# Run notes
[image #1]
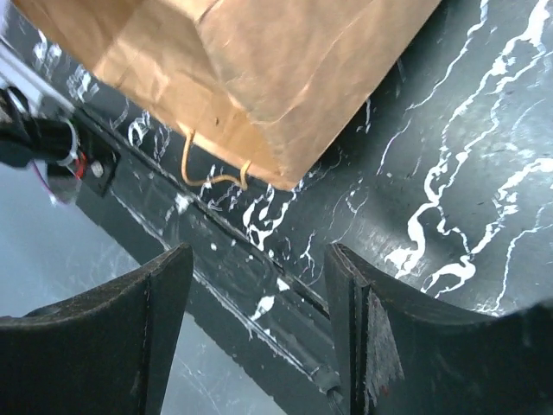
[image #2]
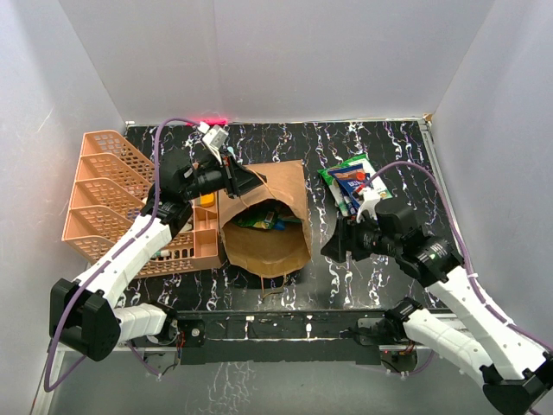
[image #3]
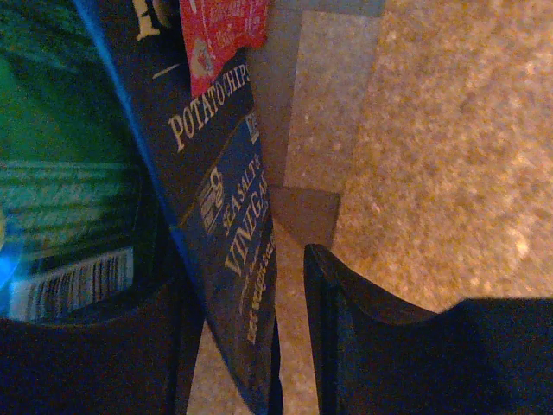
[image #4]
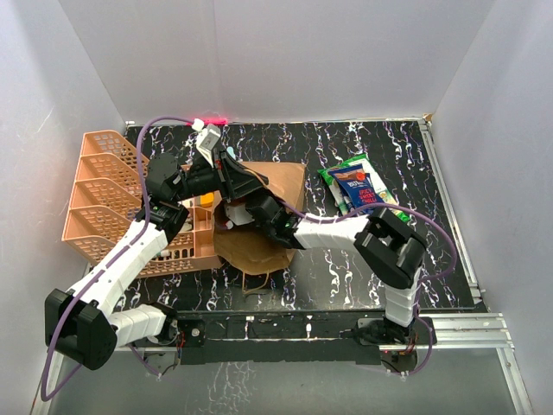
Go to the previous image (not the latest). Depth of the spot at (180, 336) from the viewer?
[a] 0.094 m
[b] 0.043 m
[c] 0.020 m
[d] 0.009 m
[a]
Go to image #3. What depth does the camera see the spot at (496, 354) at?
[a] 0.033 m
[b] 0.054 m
[a]
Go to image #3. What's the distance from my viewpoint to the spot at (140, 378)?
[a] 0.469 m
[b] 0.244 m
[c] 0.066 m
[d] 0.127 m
[c]
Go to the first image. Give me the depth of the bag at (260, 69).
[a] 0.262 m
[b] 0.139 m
[b]
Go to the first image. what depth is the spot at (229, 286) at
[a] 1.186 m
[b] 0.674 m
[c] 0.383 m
[c]
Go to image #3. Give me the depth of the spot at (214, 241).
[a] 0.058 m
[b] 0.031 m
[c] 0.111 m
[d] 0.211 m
[c]
